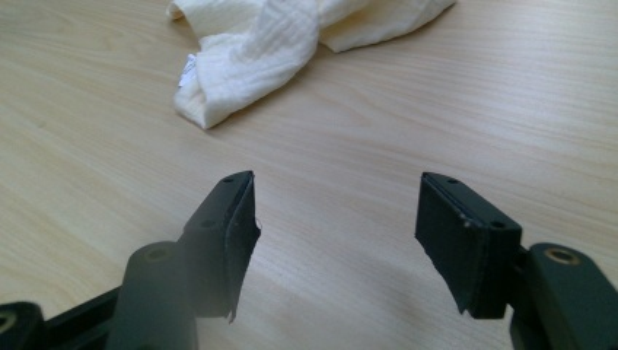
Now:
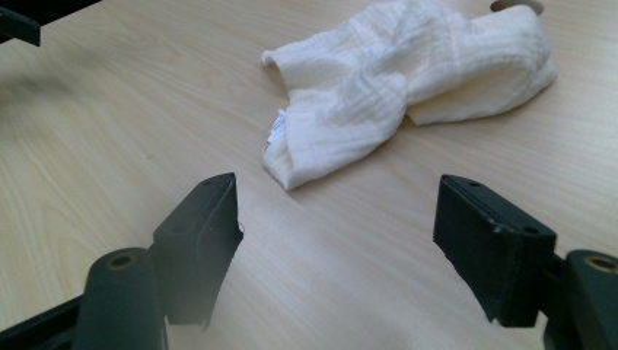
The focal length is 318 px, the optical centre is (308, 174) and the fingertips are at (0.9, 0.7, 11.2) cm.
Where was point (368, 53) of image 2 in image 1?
out of view
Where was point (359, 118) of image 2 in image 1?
[273, 47]
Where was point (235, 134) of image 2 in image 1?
[143, 88]
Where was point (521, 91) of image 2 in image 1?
[427, 3]
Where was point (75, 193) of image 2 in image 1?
out of view
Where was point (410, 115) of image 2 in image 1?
[326, 43]
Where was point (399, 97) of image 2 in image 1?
[310, 18]
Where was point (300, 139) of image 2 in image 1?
[214, 75]
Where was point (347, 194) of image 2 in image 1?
[271, 123]
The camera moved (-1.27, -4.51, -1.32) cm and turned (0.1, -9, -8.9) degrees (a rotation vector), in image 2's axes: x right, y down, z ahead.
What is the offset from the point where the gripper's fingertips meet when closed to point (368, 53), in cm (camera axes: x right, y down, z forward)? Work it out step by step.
Same point in image 1: out of view, so can't triangulate
Estimated depth ≈ 27.0 cm
Right of the camera = (x - centre x) · depth / focal length = (368 - 308) · 27.0 / 318 = 5.1 cm
Down from the camera = (y - centre y) · depth / focal length = (53 - 174) · 27.0 / 318 = -10.3 cm
From the fingertips = (right, down, depth) - fingertips = (5.1, -10.3, 27.0) - (0.9, 0.7, 11.2) = (4.2, -11.0, 15.8) cm
Between the fingers? no
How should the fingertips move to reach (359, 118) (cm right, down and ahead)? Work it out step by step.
Same point in image 1: (273, 47)
Lens distortion: small
Corrected for the turn = (273, 47) rotated by (-0.1, 9, 8.9) degrees = (343, 48)
Parallax in y = 48 - 118 = -70 px
Pixels from centre = 48 - 174 = -126 px
Depth = (focal length · move down - pixels from centre · move ahead) / parallax = (318 · (-4.51) - (-126) · (-1.32)) / (-70) = (-1434.18 - 166.32) / (-70) = -1600.5 / (-70) = 22.9 cm
Right of the camera = (x - centre x) · depth / focal length = (359 - 308) · 22.9 / 318 = 3.7 cm
Down from the camera = (y - centre y) · depth / focal length = (118 - 174) · 22.9 / 318 = -4.0 cm
From the fingertips = (right, down, depth) - fingertips = (3.7, -4.0, 22.9) - (0.9, 0.7, 11.2) = (2.8, -4.7, 11.7) cm
Between the fingers? no
